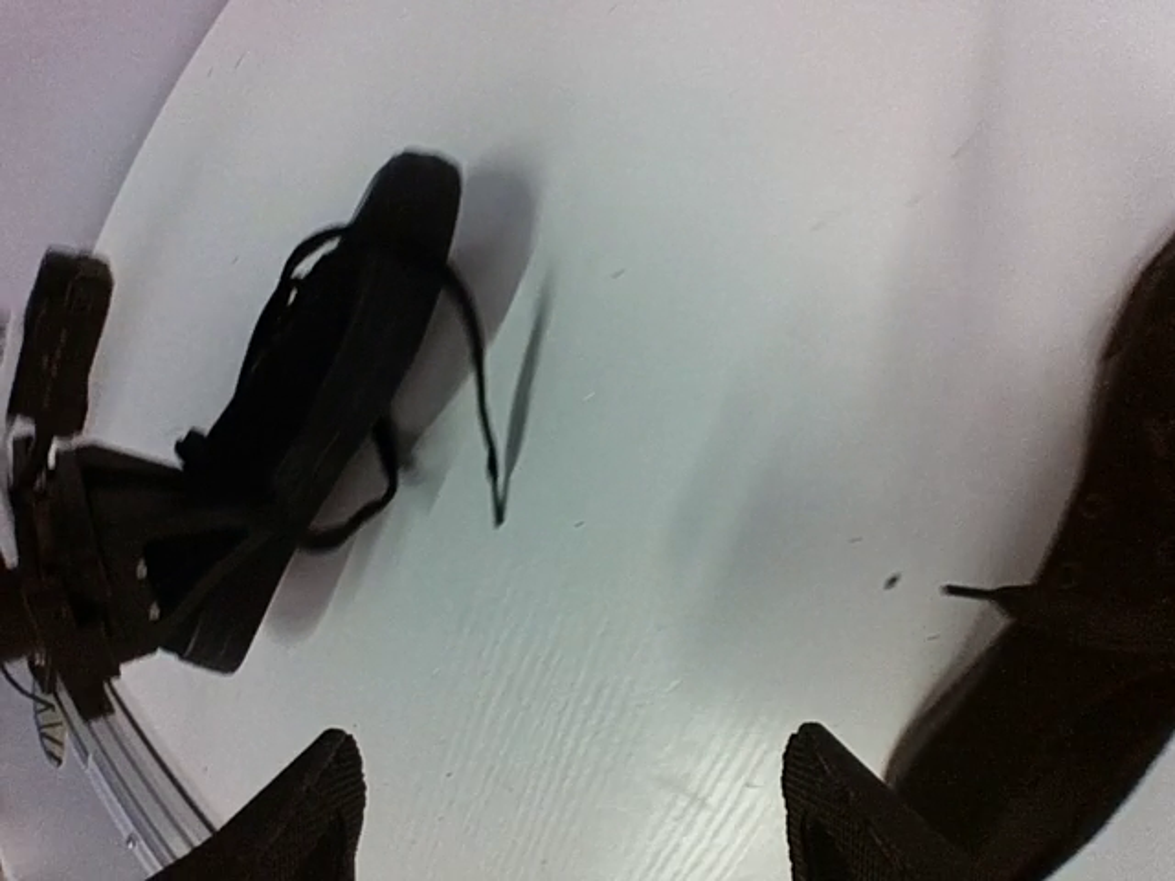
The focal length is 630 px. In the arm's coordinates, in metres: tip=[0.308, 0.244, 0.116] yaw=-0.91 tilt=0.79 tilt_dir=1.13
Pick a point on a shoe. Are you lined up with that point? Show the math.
Shoe: at (1021, 760)
Spot straight below the gripper: (729, 666)
Error right in the picture: about 0.087 m
Error up in the picture: about -0.022 m
Picture right, in the arm's axes = (cos(yaw), sin(yaw)) = (cos(-0.91), sin(-0.91)) = (0.614, -0.790)
Picture up, in the arm's axes = (-sin(yaw), cos(yaw)) = (0.790, 0.614)
Move = error right * picture right + error up * picture up = 0.087 * (0.614, -0.790) + (-0.022) * (0.790, 0.614) = (0.036, -0.082) m
Goal = tip + move = (0.308, 0.244) + (0.036, -0.082) = (0.344, 0.162) m
Length of the move = sqrt(0.036^2 + (-0.082)^2) = 0.090 m
Lined up (within 0.02 m)? 0.090 >= 0.02, so no
